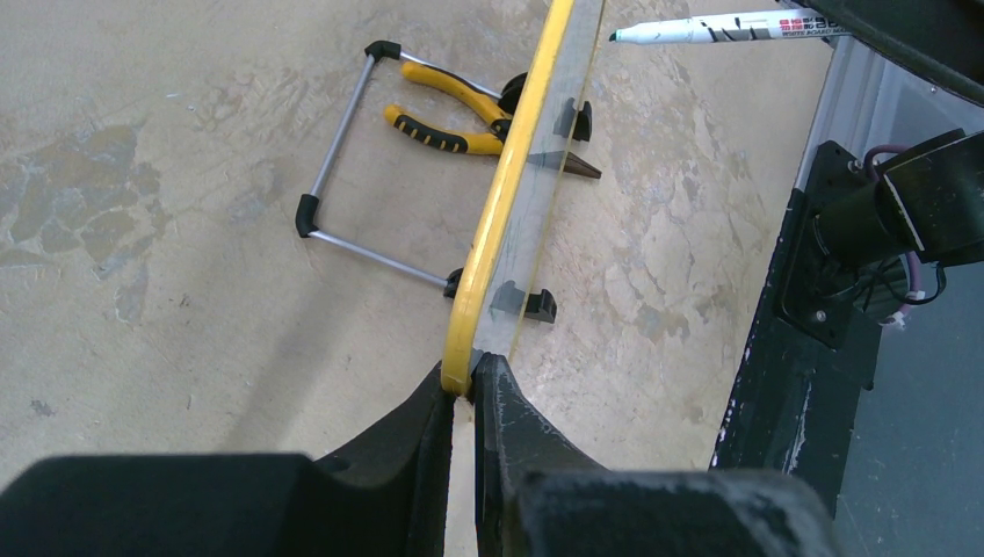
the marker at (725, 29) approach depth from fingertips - 4.6 in
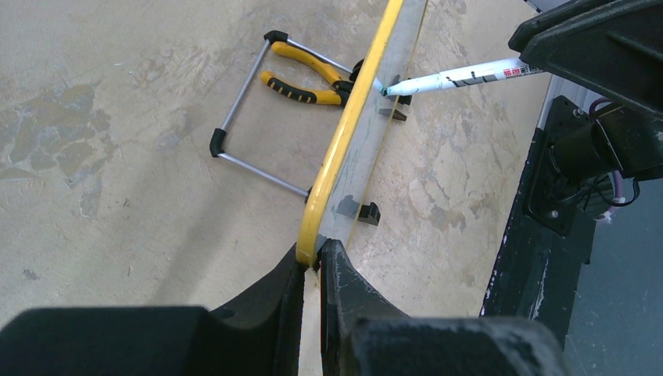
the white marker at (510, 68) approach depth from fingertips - 3.2 in
